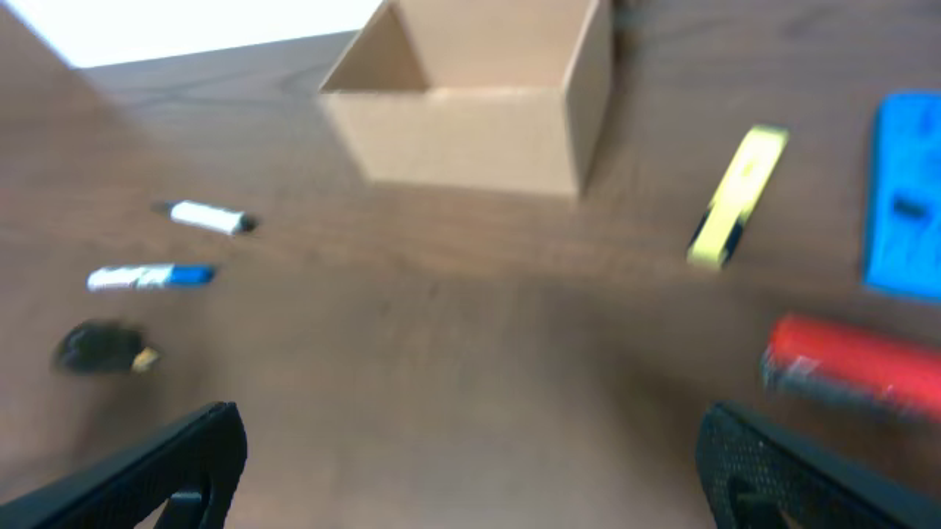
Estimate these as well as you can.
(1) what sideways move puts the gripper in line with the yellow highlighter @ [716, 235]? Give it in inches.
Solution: right 6 in
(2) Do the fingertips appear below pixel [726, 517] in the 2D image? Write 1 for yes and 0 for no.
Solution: 0
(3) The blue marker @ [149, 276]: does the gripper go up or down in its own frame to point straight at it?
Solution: down
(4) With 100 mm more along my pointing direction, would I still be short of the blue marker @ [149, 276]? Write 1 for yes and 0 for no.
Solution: 1
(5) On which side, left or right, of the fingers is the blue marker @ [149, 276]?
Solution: left
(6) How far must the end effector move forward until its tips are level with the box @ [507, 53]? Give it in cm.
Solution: 40 cm
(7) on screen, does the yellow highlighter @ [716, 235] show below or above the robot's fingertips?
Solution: above
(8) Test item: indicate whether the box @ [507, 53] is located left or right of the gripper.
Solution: right
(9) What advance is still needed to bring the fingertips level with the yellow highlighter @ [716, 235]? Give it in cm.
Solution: 20 cm
